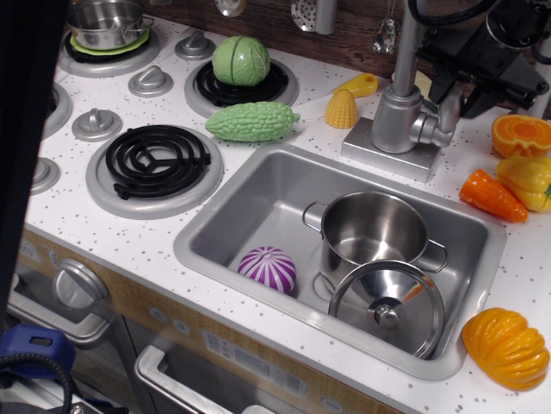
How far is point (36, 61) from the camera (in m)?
0.13
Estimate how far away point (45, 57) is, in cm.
12.9
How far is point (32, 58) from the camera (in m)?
0.13
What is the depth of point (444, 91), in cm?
43.9
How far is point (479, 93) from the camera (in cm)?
44.2
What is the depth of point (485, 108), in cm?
43.3
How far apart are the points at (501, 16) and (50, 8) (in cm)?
32.5
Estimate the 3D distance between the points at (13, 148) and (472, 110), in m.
0.39
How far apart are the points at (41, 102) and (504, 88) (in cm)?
37.7
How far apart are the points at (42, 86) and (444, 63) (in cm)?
35.6
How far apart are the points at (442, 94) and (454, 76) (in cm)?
2.5
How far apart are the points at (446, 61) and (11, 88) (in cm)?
36.5
